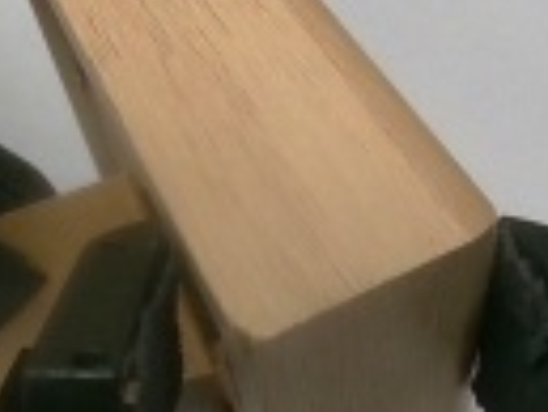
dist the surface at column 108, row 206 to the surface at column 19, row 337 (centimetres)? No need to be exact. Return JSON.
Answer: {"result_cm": 3}
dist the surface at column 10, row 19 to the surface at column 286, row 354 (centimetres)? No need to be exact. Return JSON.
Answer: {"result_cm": 25}
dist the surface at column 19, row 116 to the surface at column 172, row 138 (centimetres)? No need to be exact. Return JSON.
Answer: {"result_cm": 19}
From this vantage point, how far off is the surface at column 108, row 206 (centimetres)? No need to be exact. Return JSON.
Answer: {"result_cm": 15}
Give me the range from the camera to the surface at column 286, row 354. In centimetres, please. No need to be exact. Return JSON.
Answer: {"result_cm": 8}
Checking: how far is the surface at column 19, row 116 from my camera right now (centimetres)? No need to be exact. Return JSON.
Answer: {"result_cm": 27}
